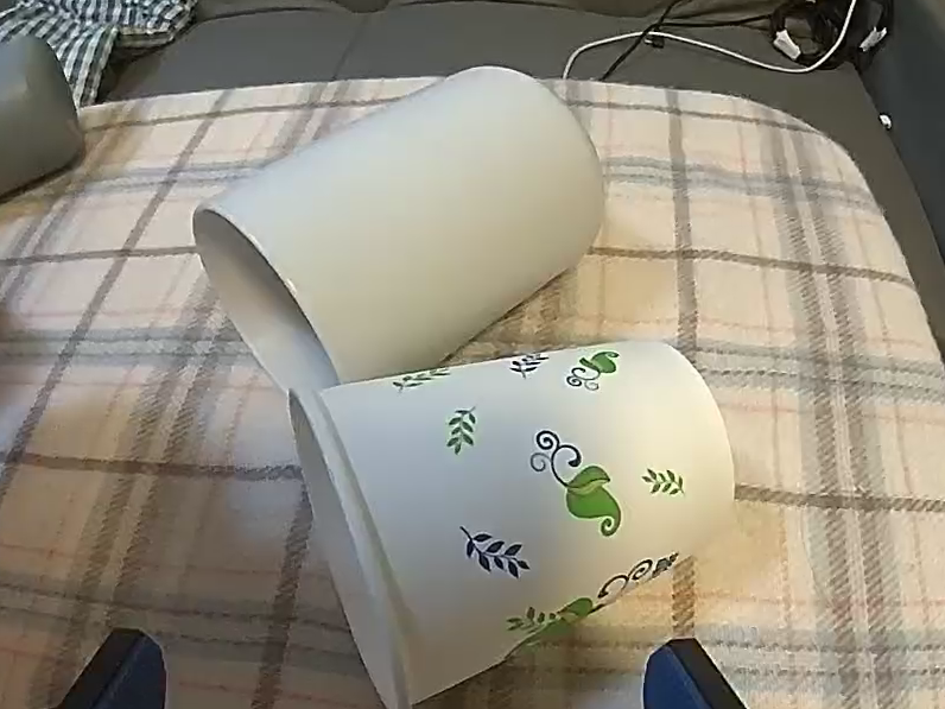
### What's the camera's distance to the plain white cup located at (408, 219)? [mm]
167 mm.

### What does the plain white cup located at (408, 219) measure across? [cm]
6.6 cm.

